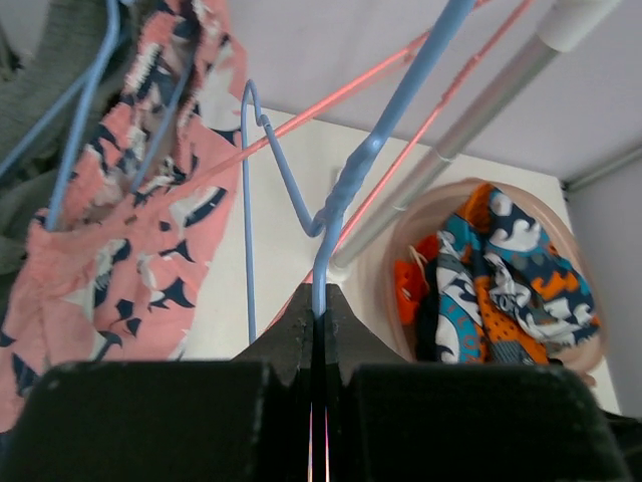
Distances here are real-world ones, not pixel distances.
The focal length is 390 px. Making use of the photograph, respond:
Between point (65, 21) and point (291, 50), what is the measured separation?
344 millimetres

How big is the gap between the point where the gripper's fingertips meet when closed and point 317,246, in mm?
502

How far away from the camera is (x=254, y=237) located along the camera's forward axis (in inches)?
24.35

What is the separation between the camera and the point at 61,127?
0.997 feet

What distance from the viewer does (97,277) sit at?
0.241m

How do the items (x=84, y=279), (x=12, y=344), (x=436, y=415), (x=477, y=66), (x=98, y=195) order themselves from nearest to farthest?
(x=436, y=415), (x=12, y=344), (x=84, y=279), (x=98, y=195), (x=477, y=66)

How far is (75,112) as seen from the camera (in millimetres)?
309

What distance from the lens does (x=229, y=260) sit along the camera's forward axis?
1.937ft

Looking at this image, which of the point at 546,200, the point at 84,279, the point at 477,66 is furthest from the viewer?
the point at 546,200

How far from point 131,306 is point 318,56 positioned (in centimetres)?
48.6

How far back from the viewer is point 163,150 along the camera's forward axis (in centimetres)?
32.6

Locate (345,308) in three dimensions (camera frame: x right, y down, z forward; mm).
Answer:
(7, 20, 113)

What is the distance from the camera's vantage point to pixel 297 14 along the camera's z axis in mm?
550

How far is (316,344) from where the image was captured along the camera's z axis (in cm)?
9.1

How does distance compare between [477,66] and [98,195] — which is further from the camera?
[477,66]

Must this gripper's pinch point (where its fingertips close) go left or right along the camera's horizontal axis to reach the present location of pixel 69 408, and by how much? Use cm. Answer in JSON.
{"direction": "left", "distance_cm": 1.8}

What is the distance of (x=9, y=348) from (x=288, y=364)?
18.8cm

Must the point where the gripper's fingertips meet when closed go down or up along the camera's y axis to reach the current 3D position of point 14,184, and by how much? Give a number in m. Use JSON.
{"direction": "up", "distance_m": 0.059}

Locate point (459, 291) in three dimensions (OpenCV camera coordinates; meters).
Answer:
(0.197, 0.072, 0.556)

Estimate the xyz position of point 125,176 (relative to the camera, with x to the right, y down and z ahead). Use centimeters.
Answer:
(-14.3, -4.7, 28.1)

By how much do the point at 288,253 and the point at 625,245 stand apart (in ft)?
2.478

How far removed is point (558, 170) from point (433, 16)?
577 mm

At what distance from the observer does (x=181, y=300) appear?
1.629 ft

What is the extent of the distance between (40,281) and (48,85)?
0.648 ft

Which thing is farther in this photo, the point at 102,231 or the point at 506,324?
the point at 506,324

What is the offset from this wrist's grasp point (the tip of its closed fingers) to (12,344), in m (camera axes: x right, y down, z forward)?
(-0.150, 0.033, 0.039)

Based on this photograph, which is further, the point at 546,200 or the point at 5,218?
the point at 546,200
